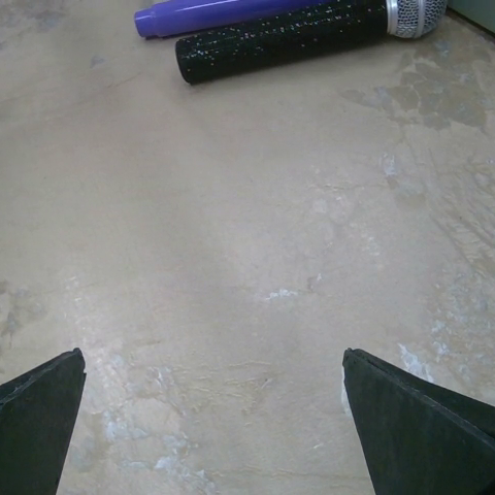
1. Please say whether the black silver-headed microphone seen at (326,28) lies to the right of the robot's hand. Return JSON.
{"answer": true}
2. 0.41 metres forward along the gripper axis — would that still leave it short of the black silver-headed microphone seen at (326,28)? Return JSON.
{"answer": false}
